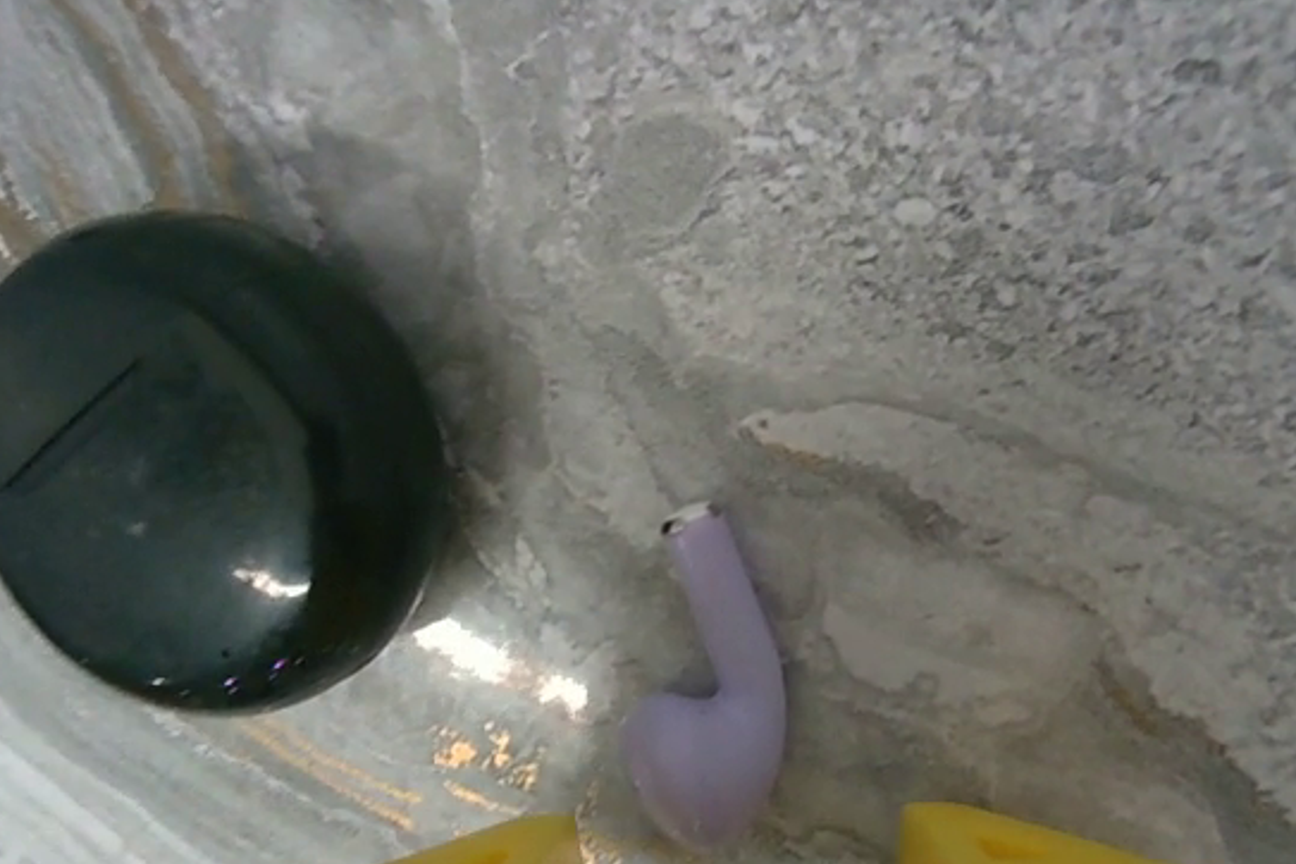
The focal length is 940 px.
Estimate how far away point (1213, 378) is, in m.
0.078
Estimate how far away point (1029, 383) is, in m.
0.082
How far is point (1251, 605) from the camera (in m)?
0.081
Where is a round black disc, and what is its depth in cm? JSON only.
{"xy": [192, 461], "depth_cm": 8.2}
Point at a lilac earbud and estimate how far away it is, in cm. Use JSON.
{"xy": [724, 700], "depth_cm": 9.3}
